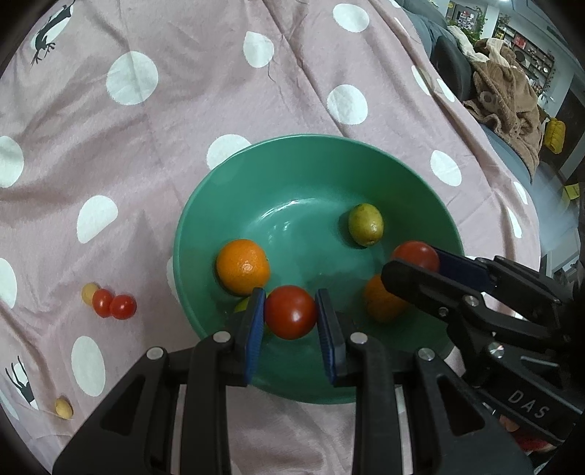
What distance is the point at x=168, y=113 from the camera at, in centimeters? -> 22.4 cm
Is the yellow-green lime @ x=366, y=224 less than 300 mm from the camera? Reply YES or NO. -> YES
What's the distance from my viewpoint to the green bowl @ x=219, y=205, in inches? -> 6.8 in
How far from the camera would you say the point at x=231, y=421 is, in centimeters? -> 12.3 cm
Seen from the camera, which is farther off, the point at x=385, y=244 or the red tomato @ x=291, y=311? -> the point at x=385, y=244
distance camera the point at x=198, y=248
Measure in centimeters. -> 15.1 cm
